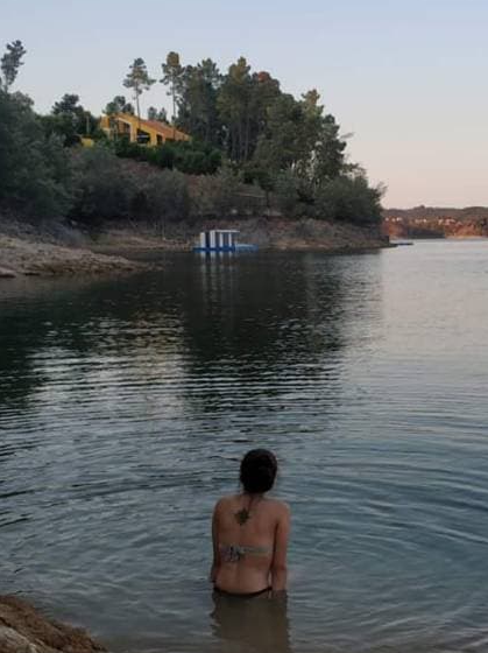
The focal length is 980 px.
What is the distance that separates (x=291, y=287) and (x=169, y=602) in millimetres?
52000

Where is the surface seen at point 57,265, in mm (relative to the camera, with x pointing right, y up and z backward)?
(-13625, 4454, -74085)

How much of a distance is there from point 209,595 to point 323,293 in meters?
46.9

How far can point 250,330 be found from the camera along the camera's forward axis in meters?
36.5

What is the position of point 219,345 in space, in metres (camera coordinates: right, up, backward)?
(-0.76, -0.64, -31.91)

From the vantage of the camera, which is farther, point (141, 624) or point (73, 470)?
point (73, 470)

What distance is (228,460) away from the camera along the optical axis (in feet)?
53.2

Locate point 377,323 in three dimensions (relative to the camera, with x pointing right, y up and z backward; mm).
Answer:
(5352, 103, -38810)

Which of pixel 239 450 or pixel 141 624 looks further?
pixel 239 450

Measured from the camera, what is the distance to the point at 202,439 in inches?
702

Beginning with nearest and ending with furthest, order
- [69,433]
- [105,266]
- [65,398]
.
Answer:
[69,433]
[65,398]
[105,266]

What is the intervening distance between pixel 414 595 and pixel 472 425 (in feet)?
28.3

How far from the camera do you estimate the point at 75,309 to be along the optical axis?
44280mm

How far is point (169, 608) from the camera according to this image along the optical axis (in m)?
10.1

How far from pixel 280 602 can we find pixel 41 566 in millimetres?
3007

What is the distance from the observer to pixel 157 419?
1969 centimetres

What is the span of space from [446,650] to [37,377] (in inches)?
715

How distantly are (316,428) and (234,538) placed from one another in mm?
8309

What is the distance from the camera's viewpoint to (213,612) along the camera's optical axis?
391 inches

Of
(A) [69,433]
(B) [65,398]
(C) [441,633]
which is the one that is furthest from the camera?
(B) [65,398]

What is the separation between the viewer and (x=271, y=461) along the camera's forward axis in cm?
977

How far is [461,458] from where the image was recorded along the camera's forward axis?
15658mm

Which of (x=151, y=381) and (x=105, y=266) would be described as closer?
(x=151, y=381)
